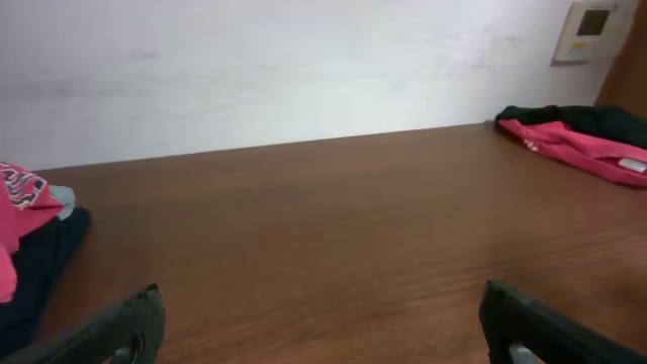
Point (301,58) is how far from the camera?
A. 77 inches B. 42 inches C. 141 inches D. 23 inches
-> D
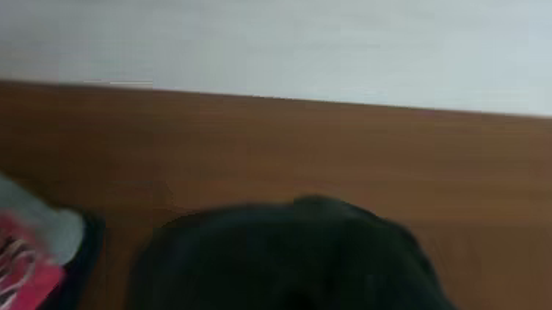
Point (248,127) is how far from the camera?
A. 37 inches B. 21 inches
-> B
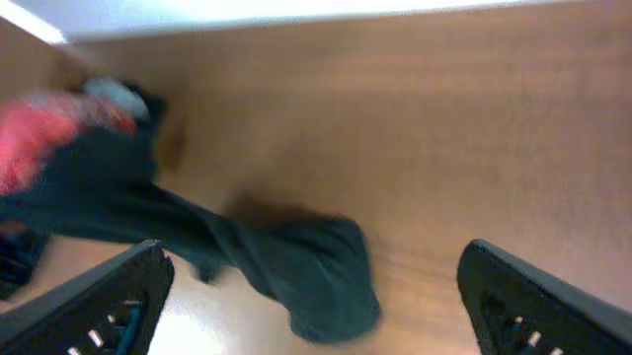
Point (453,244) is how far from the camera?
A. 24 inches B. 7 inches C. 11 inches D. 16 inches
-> D
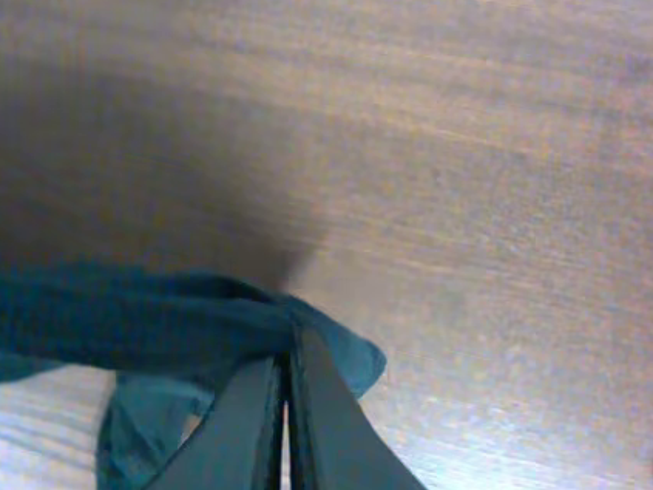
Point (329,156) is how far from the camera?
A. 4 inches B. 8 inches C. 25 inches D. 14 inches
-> D
